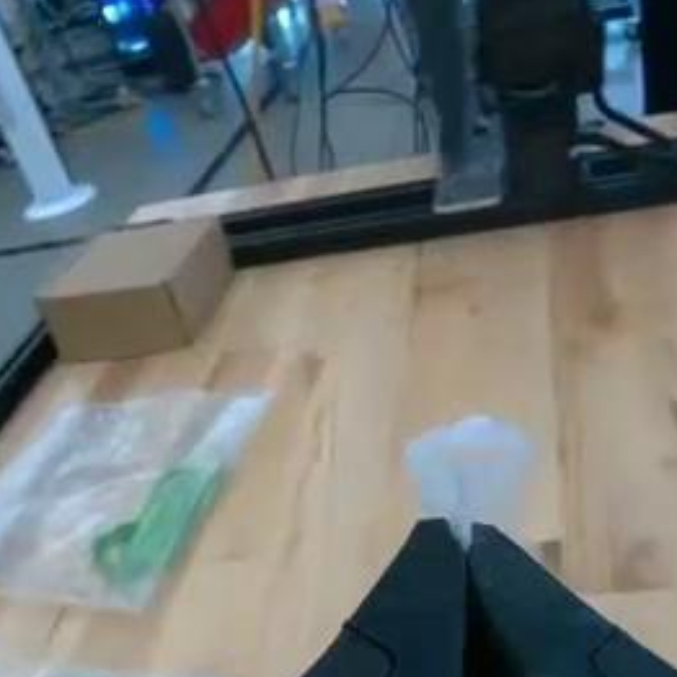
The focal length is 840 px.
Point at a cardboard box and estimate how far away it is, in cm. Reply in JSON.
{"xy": [130, 303], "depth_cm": 56.9}
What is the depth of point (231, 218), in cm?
70.3
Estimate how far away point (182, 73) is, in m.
3.820
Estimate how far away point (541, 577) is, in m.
0.085
